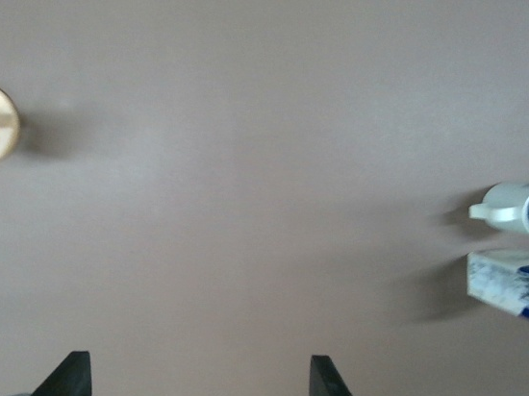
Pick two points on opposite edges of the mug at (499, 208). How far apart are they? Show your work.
Real span ≈ 6.8 cm
Edge pixels: (499, 185), (499, 228)
Apparent span = 228 - 185 = 43 px
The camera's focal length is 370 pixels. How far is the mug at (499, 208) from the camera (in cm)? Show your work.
Distance = focal length · real span / apparent span = 370 · 6.8 / 43 = 58.5 cm
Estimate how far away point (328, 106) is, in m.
0.59
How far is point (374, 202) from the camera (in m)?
0.61
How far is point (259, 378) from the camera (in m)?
0.66
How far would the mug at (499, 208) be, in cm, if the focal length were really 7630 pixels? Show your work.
Distance = focal length · real span / apparent span = 7630 · 6.8 / 43 = 1206.6 cm
